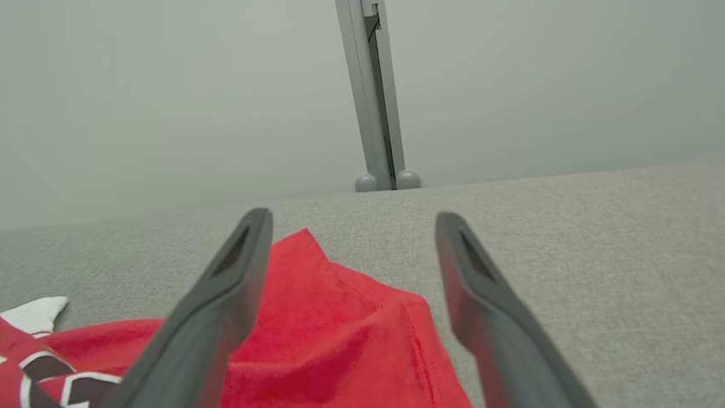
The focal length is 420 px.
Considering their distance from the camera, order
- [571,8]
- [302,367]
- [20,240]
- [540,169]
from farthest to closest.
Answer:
[540,169] > [571,8] > [20,240] > [302,367]

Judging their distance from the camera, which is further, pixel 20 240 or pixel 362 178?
pixel 362 178

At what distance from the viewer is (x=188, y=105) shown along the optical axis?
0.668m

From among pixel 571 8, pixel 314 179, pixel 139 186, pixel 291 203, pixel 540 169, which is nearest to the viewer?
pixel 291 203

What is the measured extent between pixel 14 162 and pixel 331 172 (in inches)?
25.04

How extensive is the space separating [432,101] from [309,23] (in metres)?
0.207

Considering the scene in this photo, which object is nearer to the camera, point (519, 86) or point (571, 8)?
point (571, 8)

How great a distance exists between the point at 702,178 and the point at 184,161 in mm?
708

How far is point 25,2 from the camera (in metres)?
0.617

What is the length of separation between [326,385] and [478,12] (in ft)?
1.686

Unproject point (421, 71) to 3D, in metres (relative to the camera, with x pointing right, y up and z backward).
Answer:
(0.083, 0.189, -0.589)

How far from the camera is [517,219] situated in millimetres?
305

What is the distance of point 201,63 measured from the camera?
0.628m

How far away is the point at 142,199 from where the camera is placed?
0.781 m

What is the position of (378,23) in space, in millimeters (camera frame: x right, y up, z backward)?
(22, 252, -572)

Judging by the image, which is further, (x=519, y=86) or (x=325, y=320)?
(x=519, y=86)

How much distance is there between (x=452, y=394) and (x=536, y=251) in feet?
0.420

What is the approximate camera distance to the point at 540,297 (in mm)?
231

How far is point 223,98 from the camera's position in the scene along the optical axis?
652mm

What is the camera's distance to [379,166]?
679mm

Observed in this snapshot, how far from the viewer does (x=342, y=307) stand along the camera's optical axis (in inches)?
9.02

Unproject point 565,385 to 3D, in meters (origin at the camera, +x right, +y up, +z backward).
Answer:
(0.031, -0.028, -0.063)

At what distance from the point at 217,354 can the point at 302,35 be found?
1.923 ft
